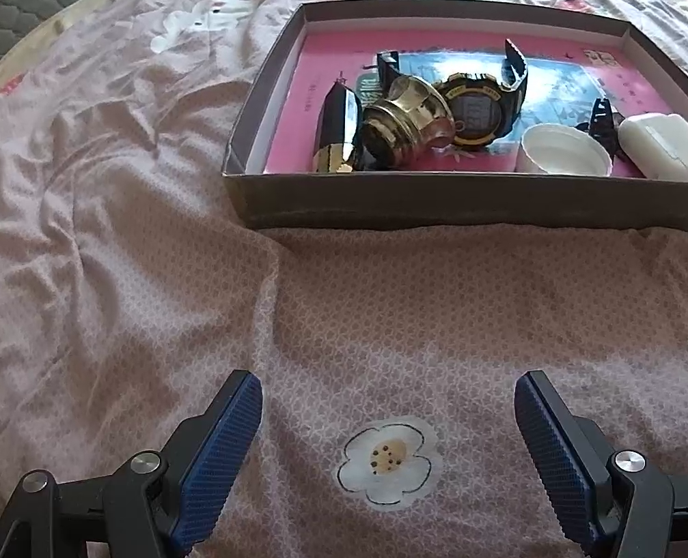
<question>Distance between the spot at (x=561, y=115) and the shallow grey cardboard box at (x=495, y=206) please
Write numbers in words.</question>
<answer>eleven centimetres</answer>
<question>Report the point-to-point distance between the white cap at (x=563, y=148) and the black clip at (x=601, y=121). Write numbers in words.</question>
<answer>three centimetres</answer>
<question>In three-dimensional space, how far apart are the spot at (x=551, y=347) and the white case at (x=669, y=144)? Write numbers in words.</question>
<answer>thirteen centimetres</answer>
<question>Can you measure the spot at (x=492, y=147) to the spot at (x=157, y=170)? Write numbers in words.</question>
<answer>twenty centimetres</answer>
<question>How far do you reckon the spot at (x=247, y=327) is from the spot at (x=107, y=288)? Write numbers in words.</question>
<answer>eight centimetres</answer>
